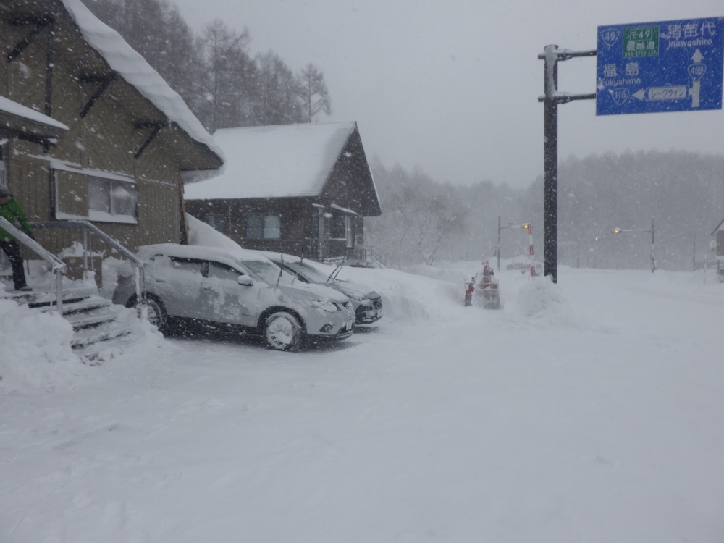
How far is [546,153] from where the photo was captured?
37.7 ft

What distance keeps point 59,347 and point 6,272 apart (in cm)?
272

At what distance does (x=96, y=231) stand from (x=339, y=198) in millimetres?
17697

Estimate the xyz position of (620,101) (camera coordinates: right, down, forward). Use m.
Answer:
(5.47, -3.59, 10.38)

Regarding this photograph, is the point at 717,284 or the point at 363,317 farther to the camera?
the point at 717,284

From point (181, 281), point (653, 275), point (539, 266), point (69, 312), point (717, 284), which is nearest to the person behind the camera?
point (69, 312)

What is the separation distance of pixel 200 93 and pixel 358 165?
53.7ft

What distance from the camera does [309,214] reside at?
22.6m

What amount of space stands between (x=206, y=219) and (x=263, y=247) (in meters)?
3.06

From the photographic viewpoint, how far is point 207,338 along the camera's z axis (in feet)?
29.9

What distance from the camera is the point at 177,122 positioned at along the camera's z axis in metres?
11.3

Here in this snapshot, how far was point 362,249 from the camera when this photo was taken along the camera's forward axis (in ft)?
95.7

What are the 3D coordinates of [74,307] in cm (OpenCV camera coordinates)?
(-434, 54, 741)

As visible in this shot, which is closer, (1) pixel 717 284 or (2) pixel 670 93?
(2) pixel 670 93

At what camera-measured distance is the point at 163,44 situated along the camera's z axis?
1230 inches

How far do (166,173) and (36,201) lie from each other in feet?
14.5

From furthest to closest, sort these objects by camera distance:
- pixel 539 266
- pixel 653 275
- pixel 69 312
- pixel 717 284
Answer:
pixel 539 266 → pixel 653 275 → pixel 717 284 → pixel 69 312

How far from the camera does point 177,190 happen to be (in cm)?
1412

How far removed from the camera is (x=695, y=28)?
1004 cm

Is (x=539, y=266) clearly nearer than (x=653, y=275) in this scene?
No

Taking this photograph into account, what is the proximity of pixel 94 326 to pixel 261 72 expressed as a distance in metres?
38.6

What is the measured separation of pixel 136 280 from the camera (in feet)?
28.1

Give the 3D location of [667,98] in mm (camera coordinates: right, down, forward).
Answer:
(6361, -3606, 10211)
